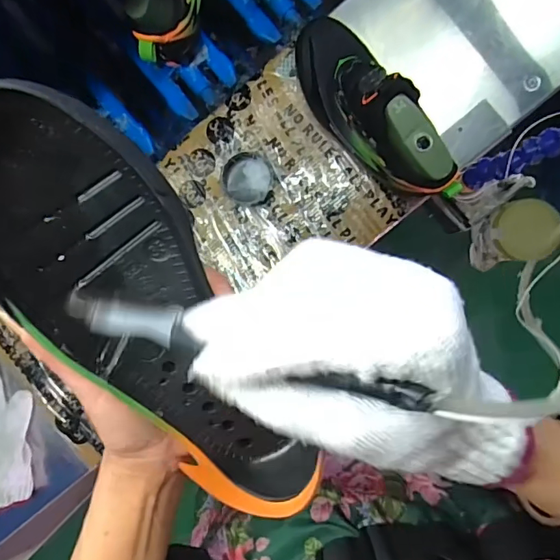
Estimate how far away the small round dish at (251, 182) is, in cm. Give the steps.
Endpoints: (247, 152), (248, 206)
Real size ≈ 6.4 cm
Size in pixels = √((248 - 247)² + (206 - 152)²) = 54 px
Focal length ≈ 480 px
Depth = focal length · real size / size in pixels = 480 · 6.4 / 54 = 56.9 cm
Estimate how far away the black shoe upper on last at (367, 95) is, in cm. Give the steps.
Endpoints: (299, 35), (449, 186)
Real size ≈ 22.0 cm
Size in pixels = √((449 - 299)² + (186 - 35)²) = 213 px
Depth = focal length · real size / size in pixels = 480 · 22.0 / 213 = 49.6 cm
